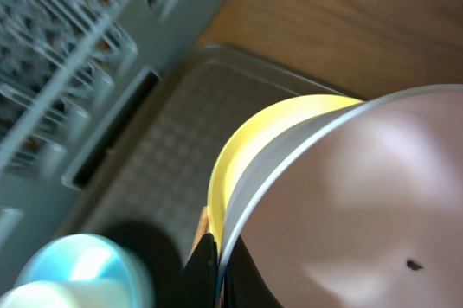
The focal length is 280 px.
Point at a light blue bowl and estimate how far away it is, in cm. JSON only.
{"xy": [82, 256], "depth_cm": 26.2}
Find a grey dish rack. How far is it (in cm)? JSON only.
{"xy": [24, 86], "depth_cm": 35.8}
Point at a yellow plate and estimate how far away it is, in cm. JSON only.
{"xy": [280, 116], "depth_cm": 25.8}
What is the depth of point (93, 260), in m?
0.268
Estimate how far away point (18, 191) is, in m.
0.245
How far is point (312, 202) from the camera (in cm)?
14.6
